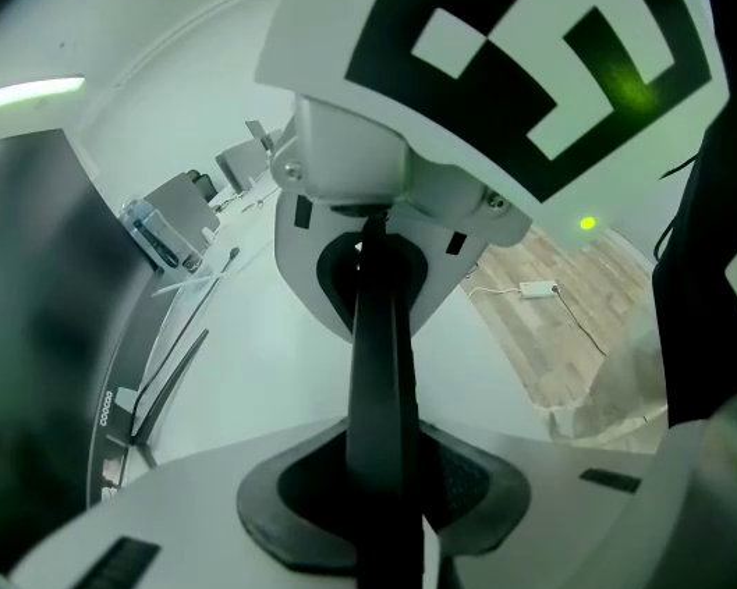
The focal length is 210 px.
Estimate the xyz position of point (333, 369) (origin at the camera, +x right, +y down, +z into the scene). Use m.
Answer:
(-0.037, 0.078, 0.208)

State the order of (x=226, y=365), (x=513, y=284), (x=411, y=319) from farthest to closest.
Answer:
(x=513, y=284), (x=226, y=365), (x=411, y=319)

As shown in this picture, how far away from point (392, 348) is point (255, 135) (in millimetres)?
2666

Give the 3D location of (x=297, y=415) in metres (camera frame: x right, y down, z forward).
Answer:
(-0.072, 0.119, 0.183)

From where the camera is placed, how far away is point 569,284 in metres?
0.973

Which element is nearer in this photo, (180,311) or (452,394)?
(452,394)

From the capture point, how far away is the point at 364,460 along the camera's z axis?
0.053m

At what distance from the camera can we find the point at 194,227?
0.570m

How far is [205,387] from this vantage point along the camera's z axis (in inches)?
9.34

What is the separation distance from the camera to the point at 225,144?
7.272ft

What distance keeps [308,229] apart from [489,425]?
7.45 inches

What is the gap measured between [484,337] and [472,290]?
109.4 centimetres

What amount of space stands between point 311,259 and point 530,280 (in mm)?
1388

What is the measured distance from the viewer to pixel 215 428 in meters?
0.193

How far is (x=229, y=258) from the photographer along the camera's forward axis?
46.7 cm

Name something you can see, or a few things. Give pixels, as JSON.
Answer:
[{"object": "narrow dark slab", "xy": [379, 365]}]

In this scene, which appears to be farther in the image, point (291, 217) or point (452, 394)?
point (452, 394)

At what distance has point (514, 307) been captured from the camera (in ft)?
3.317
